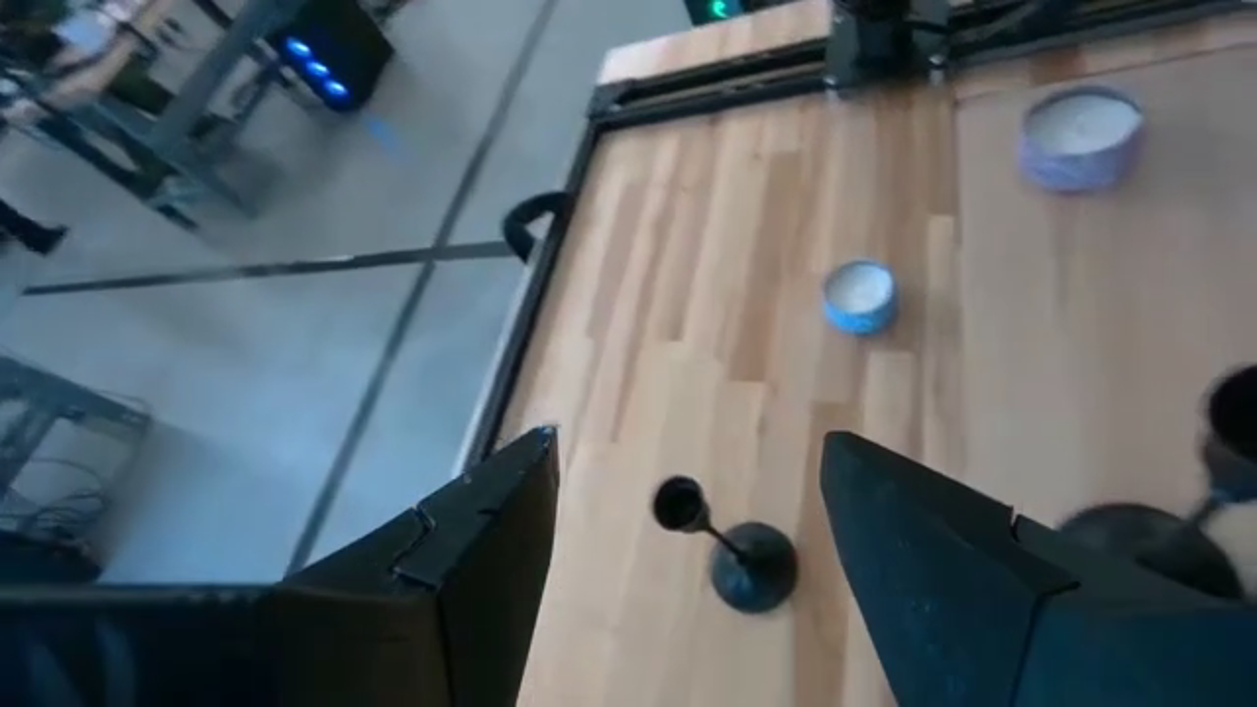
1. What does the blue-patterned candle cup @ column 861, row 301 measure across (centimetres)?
About 5.9 centimeters
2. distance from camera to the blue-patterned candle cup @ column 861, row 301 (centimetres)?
About 54.8 centimeters
